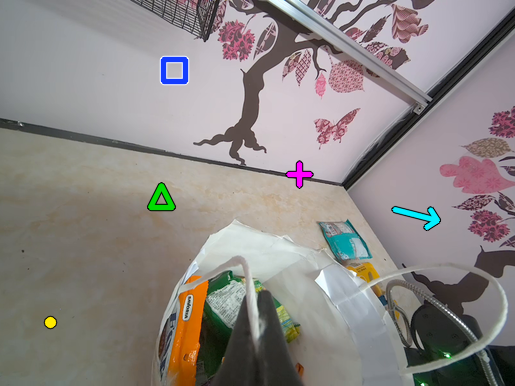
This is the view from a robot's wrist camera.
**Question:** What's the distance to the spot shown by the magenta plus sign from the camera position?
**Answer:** Approximately 90.4cm.

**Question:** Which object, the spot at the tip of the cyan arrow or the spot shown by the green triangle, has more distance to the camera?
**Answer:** The spot at the tip of the cyan arrow.

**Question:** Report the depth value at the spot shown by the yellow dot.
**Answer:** Approximately 29.4cm.

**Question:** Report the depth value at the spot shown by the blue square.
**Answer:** Approximately 47.9cm.

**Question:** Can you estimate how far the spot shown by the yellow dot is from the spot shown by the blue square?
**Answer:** Approximately 47.3cm.

